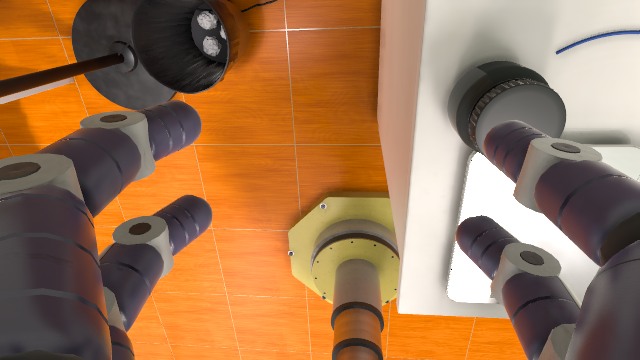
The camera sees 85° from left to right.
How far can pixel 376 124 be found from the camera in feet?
3.994

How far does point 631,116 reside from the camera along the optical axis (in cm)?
34.4

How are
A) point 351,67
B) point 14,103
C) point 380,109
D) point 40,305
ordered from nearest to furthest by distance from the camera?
point 40,305 → point 380,109 → point 351,67 → point 14,103

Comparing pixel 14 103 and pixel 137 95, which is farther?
pixel 14 103

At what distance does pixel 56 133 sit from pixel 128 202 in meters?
0.368

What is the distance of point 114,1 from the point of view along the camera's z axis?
3.575 feet

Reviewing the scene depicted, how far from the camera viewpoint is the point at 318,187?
1.356 metres

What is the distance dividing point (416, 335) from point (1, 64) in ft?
6.653

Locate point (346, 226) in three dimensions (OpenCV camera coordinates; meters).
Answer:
(0.100, 0.175, 1.316)

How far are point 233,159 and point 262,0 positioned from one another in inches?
22.14

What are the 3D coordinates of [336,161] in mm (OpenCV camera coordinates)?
(61, -69, 1297)

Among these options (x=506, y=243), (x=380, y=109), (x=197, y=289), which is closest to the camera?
(x=506, y=243)

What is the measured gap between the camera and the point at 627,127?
0.349 m

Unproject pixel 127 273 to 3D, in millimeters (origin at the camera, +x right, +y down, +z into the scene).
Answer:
(-85, 41, 154)

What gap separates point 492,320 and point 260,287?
107.7 cm

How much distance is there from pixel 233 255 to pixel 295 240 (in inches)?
12.84

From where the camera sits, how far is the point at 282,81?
3.865ft

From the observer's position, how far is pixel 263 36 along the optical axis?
3.664 feet

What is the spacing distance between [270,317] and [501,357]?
114.6 cm

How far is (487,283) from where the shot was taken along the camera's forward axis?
0.435 metres

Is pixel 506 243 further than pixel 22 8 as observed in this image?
No

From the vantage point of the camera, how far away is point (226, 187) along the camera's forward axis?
54.91 inches

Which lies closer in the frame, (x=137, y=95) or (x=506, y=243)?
(x=506, y=243)
